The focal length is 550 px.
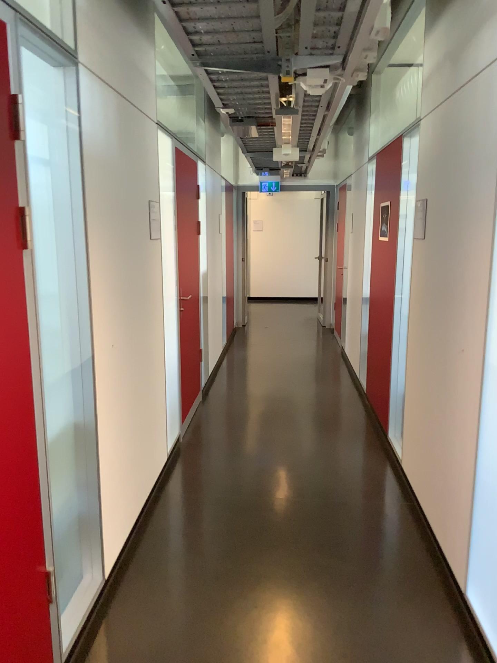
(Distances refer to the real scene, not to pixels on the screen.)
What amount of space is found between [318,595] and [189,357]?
2.33 metres

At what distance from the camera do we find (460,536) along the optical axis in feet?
7.19

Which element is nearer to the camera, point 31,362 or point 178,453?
point 31,362

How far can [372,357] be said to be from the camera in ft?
14.5

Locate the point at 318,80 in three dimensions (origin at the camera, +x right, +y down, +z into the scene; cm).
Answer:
(36, -122, 275)

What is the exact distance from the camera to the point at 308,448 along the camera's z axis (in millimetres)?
3959

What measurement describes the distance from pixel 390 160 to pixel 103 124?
2.42m

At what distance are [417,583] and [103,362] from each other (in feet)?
5.55

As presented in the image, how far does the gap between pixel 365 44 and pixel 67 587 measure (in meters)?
2.41

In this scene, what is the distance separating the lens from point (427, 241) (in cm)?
287

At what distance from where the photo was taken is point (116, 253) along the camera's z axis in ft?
8.33

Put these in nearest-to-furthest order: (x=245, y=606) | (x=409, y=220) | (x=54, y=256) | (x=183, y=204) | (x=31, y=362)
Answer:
(x=31, y=362)
(x=54, y=256)
(x=245, y=606)
(x=409, y=220)
(x=183, y=204)

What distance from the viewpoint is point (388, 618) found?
224 centimetres

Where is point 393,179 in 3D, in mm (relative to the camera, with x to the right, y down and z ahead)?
(1049, -1045, 3939)

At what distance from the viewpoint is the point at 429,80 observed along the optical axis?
2768 millimetres

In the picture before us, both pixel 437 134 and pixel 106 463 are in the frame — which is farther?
pixel 437 134

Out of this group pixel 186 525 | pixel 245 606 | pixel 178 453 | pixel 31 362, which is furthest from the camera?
pixel 178 453

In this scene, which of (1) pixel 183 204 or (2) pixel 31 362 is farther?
(1) pixel 183 204

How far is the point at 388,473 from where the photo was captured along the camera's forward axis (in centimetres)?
353

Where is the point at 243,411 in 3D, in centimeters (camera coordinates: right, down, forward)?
(-4, 75, 471)

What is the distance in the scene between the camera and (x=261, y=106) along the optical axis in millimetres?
3496

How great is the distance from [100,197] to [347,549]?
2.02 metres

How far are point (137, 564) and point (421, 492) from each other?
1.47 metres
